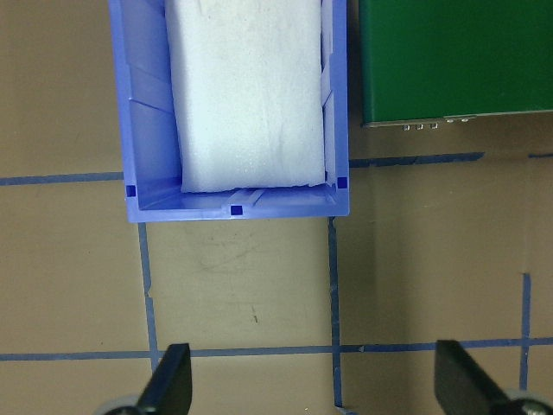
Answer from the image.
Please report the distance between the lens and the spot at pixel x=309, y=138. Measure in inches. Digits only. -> 17.8
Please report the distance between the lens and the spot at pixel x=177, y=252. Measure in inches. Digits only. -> 20.1
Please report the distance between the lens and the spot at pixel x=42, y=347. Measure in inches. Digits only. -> 21.1
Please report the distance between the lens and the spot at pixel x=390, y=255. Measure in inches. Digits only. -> 19.7
